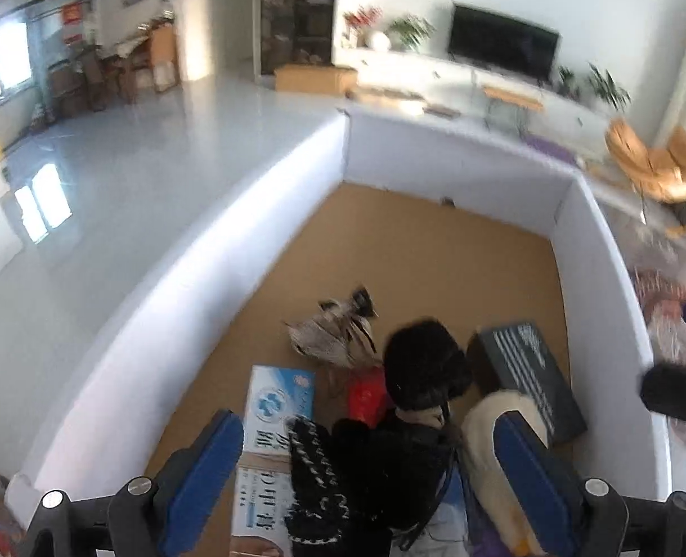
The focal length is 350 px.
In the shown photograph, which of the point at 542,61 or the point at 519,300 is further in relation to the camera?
the point at 542,61

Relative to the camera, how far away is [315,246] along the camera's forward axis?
0.38 metres

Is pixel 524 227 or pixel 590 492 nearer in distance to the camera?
pixel 590 492

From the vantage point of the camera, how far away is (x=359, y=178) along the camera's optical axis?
0.46 meters

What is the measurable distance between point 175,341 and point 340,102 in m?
2.69

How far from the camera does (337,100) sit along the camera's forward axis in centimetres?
252.5

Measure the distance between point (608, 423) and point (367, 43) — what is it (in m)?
3.15

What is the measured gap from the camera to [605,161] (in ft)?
6.00

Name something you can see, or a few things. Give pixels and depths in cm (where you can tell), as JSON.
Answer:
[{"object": "white-walled box", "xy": [284, 178], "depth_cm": 33.2}, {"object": "crumpled silver wrapper", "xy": [335, 330]}, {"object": "cream plush", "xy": [485, 434]}, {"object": "box floor", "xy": [430, 246], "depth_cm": 38.4}, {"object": "dark flat box", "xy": [537, 375], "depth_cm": 20.8}]

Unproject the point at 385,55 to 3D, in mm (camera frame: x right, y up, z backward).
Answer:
(315, 1870, -2442)

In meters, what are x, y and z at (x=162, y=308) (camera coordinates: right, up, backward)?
(-0.120, -0.017, -0.209)

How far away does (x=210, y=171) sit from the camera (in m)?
1.78

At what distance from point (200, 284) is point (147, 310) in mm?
56

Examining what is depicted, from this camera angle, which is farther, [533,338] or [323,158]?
[323,158]

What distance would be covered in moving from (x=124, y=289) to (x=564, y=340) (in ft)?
4.63

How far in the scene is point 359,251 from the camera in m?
0.37

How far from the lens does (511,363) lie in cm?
21.6

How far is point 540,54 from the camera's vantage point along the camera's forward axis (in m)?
2.00
